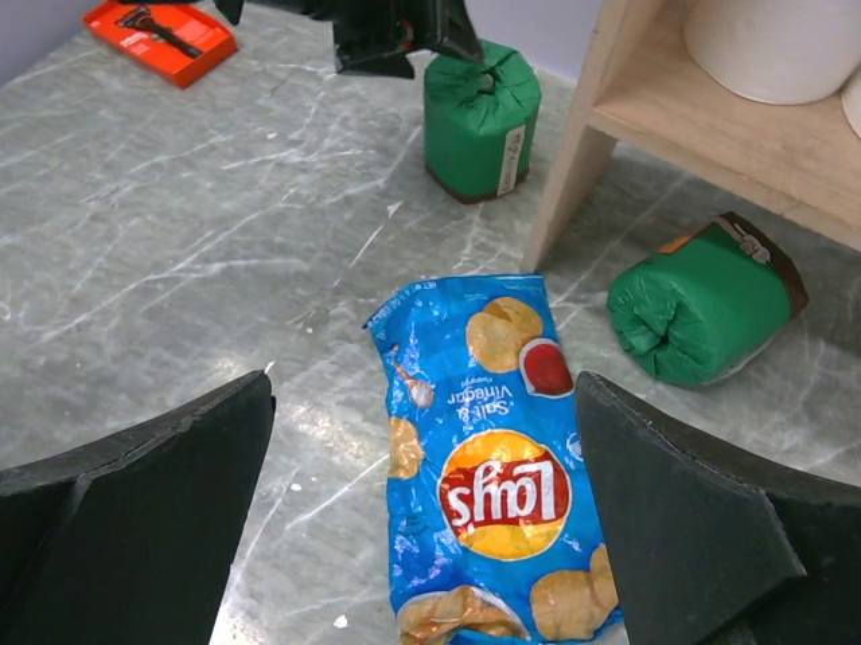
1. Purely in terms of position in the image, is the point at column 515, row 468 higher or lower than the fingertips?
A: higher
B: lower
B
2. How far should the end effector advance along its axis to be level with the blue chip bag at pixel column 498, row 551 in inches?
1.4 inches
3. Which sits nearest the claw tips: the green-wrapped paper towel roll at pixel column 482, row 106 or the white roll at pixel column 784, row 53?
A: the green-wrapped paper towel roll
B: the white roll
B
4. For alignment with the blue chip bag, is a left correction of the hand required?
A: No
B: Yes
A
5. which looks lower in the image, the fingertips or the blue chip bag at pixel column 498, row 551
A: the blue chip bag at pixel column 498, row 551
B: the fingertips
A
